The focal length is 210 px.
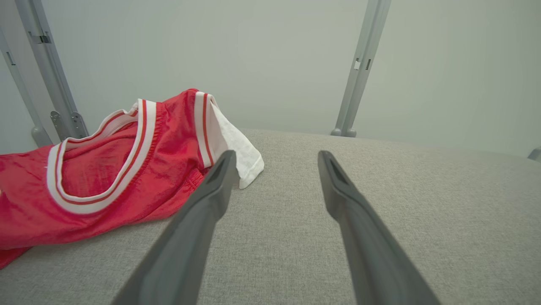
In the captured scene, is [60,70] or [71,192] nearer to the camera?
[71,192]

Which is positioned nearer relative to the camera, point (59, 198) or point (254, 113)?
point (59, 198)

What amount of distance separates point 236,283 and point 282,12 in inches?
23.79

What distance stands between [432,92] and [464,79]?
111 millimetres

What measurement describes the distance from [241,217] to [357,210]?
0.587 ft

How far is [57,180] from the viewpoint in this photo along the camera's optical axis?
18.2cm

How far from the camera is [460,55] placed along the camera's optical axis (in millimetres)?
620

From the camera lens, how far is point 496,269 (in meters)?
0.202

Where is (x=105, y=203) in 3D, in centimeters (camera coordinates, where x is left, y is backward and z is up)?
(15.5, -18.8, -5.4)

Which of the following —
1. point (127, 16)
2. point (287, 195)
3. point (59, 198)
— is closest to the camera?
point (59, 198)

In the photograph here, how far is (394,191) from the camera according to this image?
0.290 metres

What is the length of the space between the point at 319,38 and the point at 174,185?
55.6 centimetres

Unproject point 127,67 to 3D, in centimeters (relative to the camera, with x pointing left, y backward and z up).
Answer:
(42.2, -59.5, 23.0)

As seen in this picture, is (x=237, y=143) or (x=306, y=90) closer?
(x=237, y=143)

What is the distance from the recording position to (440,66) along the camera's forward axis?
639mm

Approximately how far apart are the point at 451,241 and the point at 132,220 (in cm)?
34.7

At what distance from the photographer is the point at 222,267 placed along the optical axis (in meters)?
0.185

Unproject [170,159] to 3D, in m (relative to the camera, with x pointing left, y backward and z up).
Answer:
(0.104, -0.215, -0.015)

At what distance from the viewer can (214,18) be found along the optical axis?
1.777ft

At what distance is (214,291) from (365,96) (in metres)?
0.693

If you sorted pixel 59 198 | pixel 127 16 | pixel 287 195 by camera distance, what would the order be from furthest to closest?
pixel 127 16
pixel 287 195
pixel 59 198

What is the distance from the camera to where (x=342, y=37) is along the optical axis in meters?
0.581

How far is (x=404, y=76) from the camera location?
0.653 metres
